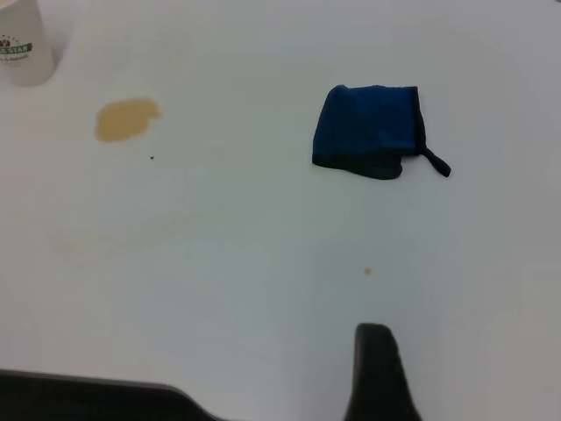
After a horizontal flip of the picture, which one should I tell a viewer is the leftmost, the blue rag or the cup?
The blue rag.

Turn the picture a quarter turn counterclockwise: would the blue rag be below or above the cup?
Above.

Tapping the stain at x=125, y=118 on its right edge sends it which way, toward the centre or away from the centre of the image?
Away from the centre.

